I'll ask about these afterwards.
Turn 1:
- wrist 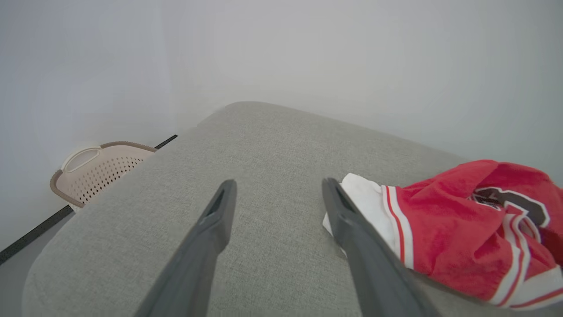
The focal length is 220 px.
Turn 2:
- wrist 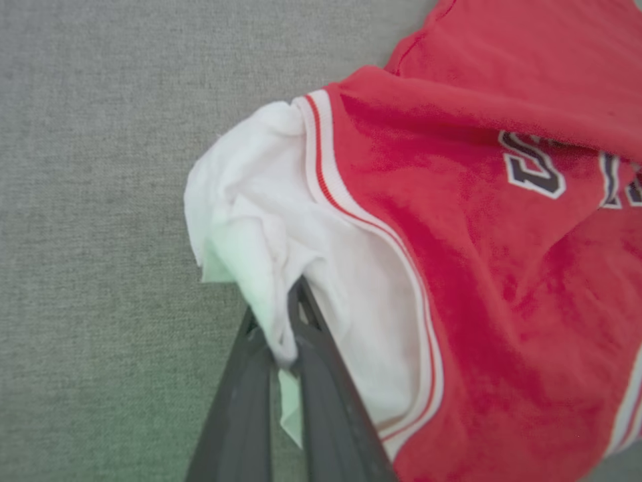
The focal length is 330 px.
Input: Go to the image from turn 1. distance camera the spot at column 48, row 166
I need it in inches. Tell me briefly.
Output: Looks like 20.9 inches.
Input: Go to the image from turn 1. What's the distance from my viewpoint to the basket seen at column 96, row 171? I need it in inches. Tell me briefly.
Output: Approximately 26.2 inches.
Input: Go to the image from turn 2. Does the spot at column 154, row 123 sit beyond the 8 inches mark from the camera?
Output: no
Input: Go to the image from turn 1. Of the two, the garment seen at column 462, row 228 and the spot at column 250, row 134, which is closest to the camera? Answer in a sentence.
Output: The garment seen at column 462, row 228 is closer to the camera.
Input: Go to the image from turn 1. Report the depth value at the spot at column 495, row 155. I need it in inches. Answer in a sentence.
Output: It's roughly 22.5 inches from the lens.
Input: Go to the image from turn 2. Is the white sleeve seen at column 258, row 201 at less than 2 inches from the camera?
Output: no
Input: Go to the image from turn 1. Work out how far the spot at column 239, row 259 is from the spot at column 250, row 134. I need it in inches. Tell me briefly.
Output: Somewhere around 8.9 inches.
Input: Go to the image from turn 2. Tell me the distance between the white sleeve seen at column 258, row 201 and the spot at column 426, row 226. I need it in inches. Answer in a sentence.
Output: I get 2.5 inches.
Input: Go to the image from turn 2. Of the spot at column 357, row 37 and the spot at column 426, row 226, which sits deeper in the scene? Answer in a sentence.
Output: The spot at column 357, row 37 is the more distant one.
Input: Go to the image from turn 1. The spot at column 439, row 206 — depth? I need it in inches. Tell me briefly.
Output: Estimated at 8.9 inches.
